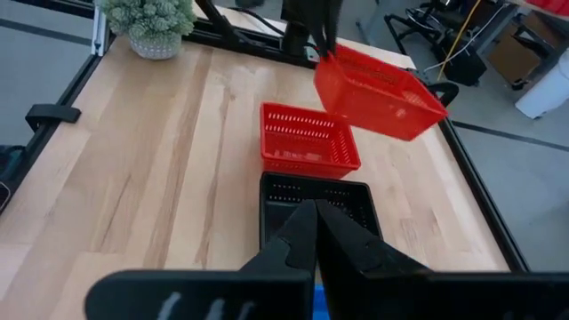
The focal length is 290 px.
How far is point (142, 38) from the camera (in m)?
0.478
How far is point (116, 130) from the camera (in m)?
0.428
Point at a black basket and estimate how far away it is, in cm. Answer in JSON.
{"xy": [287, 189], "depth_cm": 40.1}
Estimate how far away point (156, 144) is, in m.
0.432
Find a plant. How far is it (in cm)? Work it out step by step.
Location: (153, 20)
Edges: (108, 20), (195, 20)
Span in the image = 195 - 108 = 87 px
Physical span ~ 13.6 cm
Depth = focal length * physical span / span in the image = 290 * 13.6 / 87 = 45.3 cm
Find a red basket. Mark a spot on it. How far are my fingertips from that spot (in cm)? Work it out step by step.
Where the fingertips would meet: pixel (316, 211), depth ~ 10.9 cm
Red basket: pixel (307, 138), depth ~ 51.1 cm
Forward = object depth - fingertip depth = 51.1 - 10.9 = 40.2 cm
Right of the fingertips ~ 2.3 cm
Down from the fingertips ~ -6.1 cm
Distance = sqrt(forward**2 + right**2 + down**2) = sqrt(40.2**2 + 2.3**2 + (-6.1)**2) = 40.7 cm
